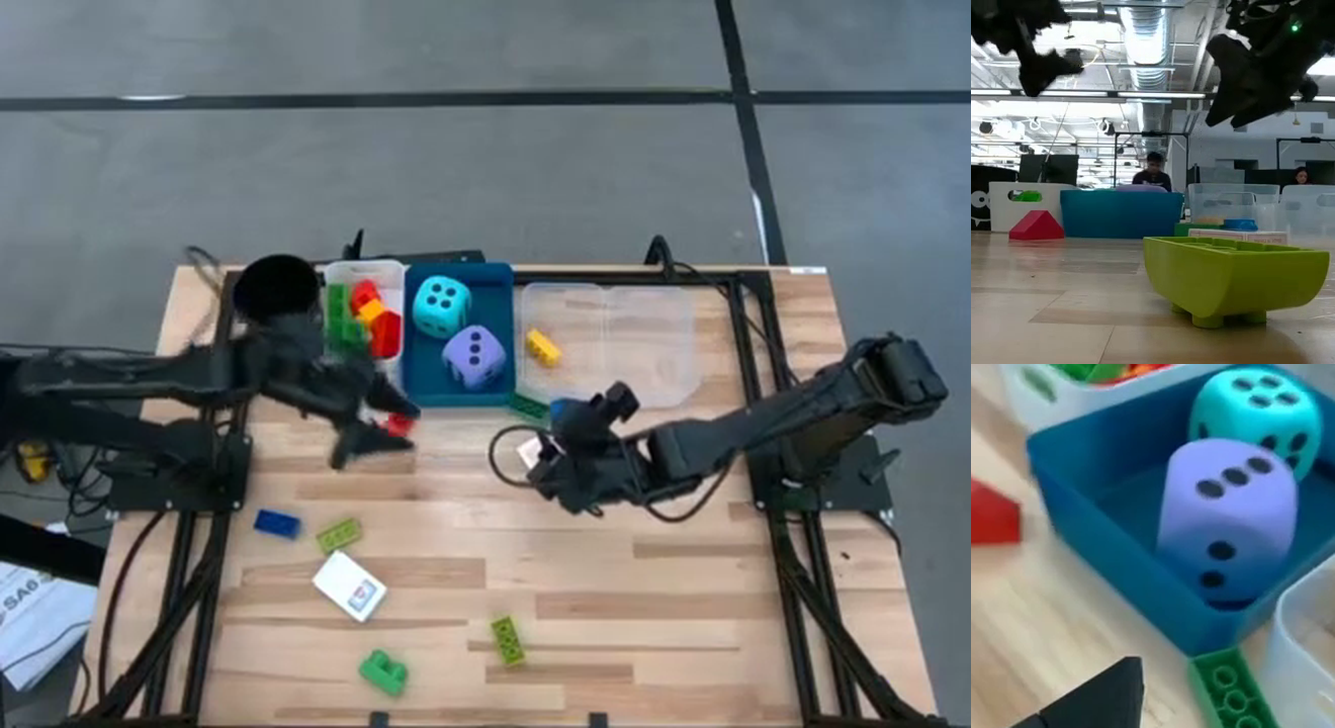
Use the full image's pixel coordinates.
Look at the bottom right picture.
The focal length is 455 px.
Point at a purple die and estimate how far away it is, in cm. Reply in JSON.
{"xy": [1224, 517], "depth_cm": 25.5}
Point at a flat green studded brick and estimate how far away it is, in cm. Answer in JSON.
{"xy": [1235, 707], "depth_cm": 25.7}
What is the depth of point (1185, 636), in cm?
27.0
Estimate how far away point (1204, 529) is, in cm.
26.1
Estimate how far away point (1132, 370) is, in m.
0.426
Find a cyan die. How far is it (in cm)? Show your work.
Pixel: (1258, 413)
Edge pixels: (1200, 391), (1321, 437)
Span in pixels = sqrt((1321 - 1200)^2 + (437 - 391)^2) = 129 px
True span ≈ 10.1 cm
Depth = focal length * true span / span in pixels = 455 * 10.1 / 129 = 35.6 cm
